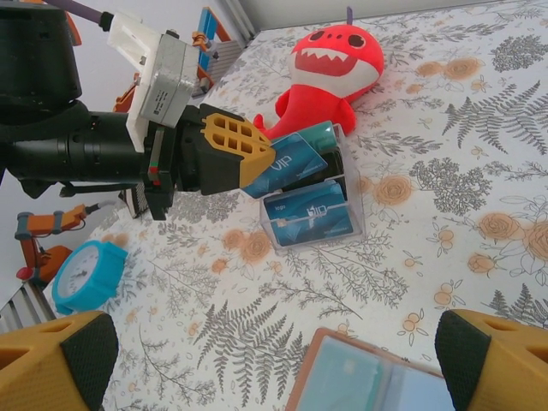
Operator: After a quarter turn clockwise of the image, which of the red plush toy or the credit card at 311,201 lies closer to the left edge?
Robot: the credit card
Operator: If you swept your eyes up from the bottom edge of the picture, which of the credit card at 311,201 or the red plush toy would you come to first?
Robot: the credit card
